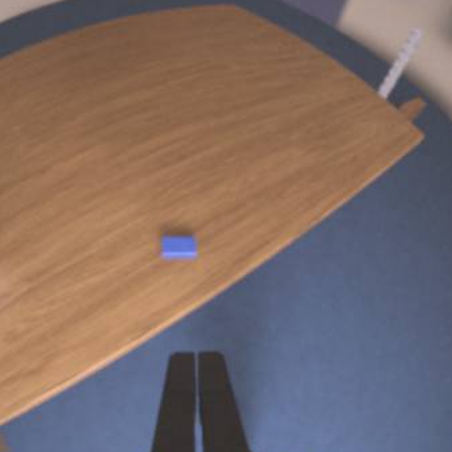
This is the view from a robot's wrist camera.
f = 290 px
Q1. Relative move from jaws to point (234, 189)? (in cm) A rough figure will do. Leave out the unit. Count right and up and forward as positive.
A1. [6, 7, 34]

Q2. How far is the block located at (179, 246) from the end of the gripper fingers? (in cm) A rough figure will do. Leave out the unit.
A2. 26

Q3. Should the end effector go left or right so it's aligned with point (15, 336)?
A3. left

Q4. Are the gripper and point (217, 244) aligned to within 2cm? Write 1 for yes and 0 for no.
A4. 0

